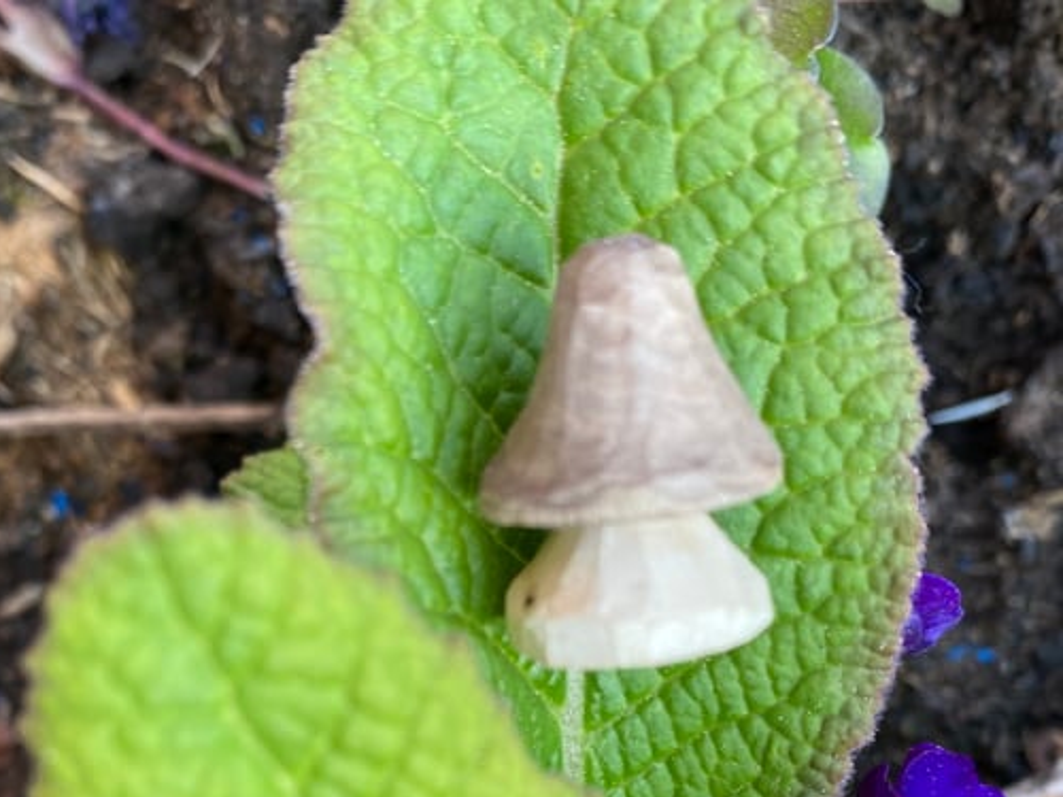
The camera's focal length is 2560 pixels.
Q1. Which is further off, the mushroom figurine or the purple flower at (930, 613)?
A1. purple flower

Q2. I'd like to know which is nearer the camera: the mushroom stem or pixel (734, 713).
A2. mushroom stem

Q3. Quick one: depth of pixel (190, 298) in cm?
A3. 35.3

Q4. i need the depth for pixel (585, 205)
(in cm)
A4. 22.1

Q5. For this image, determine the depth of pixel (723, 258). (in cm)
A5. 22.1

